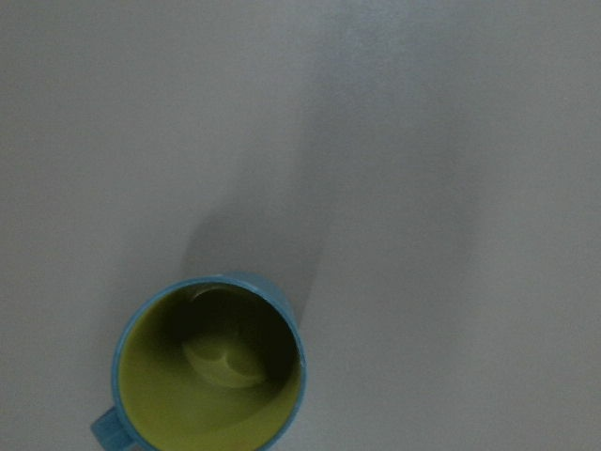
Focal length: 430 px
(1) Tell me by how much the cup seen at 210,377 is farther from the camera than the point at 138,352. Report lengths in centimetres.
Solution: That's about 7.1 cm.
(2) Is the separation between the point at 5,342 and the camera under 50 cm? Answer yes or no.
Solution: yes
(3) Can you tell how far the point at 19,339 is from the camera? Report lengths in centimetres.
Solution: The point at 19,339 sits about 27.6 cm away.
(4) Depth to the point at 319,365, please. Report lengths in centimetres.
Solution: 28.4 cm.
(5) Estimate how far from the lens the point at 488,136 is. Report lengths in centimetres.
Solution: Maybe 29.6 cm.
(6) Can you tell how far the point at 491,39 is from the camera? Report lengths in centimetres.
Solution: 30.0 cm from the camera.
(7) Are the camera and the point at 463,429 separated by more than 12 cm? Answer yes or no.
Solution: yes
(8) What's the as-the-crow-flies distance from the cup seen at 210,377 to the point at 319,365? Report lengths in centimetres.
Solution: 7.0 cm or so.
